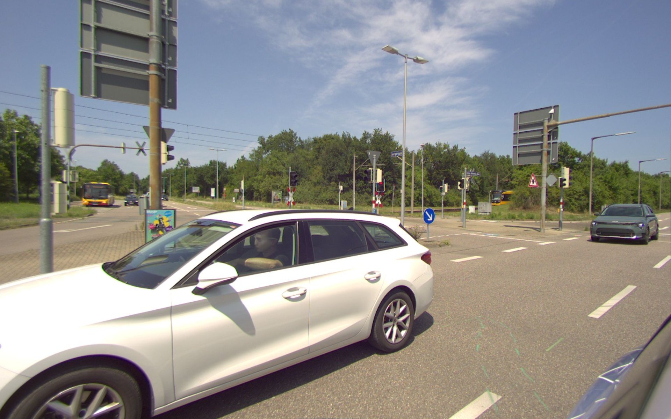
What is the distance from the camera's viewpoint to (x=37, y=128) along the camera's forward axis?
4622cm

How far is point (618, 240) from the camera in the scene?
14220 mm

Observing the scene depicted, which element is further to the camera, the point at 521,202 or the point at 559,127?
the point at 521,202

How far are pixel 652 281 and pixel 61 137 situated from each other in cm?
1082

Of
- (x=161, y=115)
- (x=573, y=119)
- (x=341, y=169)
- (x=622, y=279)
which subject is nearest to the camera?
(x=622, y=279)

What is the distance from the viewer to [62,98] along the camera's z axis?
5459 millimetres

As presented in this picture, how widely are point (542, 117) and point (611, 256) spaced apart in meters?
11.6

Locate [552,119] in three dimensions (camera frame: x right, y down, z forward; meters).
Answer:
(11.81, -4.41, 18.55)

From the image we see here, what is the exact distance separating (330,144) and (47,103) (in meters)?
60.6

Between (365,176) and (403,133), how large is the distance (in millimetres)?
2696

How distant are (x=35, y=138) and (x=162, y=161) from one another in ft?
136

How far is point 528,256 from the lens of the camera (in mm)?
10043

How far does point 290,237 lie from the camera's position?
3281 mm

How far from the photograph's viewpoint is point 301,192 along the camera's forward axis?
59837mm

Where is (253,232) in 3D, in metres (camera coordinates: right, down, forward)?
(-0.61, 0.20, 2.76)

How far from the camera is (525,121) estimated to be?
65.1ft

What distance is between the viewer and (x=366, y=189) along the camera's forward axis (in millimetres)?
59118

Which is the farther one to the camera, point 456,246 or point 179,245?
point 456,246

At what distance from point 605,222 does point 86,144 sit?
112ft

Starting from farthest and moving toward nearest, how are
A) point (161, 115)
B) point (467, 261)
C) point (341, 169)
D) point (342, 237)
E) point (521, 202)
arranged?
point (341, 169) > point (521, 202) > point (467, 261) > point (161, 115) > point (342, 237)

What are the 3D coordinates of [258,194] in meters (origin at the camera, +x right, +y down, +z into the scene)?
(-15.70, -2.35, 75.30)

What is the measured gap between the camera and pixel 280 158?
74.9 m
